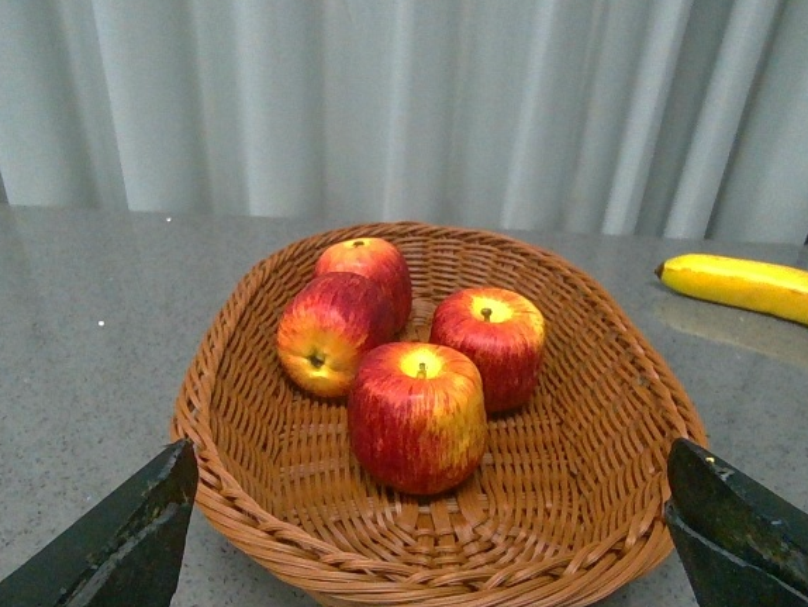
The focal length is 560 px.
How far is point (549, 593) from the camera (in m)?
0.169
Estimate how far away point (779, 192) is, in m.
0.629
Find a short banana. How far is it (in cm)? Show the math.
Location: (787, 293)
Edges: (738, 305), (749, 260)
Span in the image = √((749 - 738)² + (305 - 260)²) = 46 px
Real span ≈ 4.0 cm
Depth = focal length · real span / span in the image = 560 · 4.0 / 46 = 48.7 cm
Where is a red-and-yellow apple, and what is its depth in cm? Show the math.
Location: (337, 318)
Edges: (293, 378), (371, 280)
Span in the image = √((371 - 293)² + (378 - 280)²) = 125 px
Real span ≈ 7.4 cm
Depth = focal length · real span / span in the image = 560 · 7.4 / 125 = 33.2 cm
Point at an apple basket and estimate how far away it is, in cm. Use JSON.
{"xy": [556, 523], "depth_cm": 26.1}
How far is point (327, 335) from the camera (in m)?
0.309
